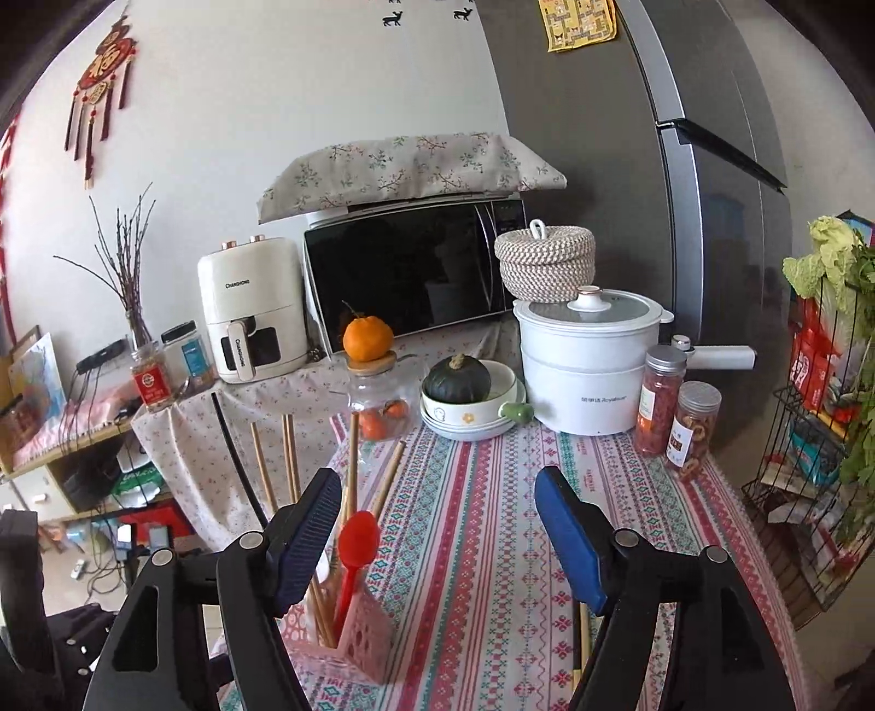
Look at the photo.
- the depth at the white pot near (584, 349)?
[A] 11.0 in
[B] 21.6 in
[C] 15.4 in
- [C] 15.4 in
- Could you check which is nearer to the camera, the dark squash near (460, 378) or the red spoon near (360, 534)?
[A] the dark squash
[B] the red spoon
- [B] the red spoon
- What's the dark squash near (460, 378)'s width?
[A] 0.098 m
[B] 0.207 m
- [A] 0.098 m
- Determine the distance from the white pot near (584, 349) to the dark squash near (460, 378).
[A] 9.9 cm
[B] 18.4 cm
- [B] 18.4 cm
